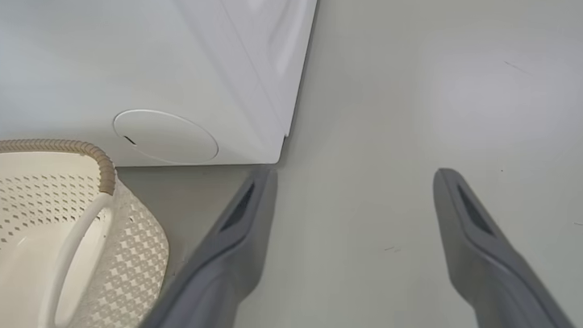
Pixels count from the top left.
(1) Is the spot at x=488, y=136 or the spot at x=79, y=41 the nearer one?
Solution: spot at x=79, y=41
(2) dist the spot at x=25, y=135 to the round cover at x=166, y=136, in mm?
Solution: 171
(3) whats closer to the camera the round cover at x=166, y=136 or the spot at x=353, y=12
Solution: round cover at x=166, y=136
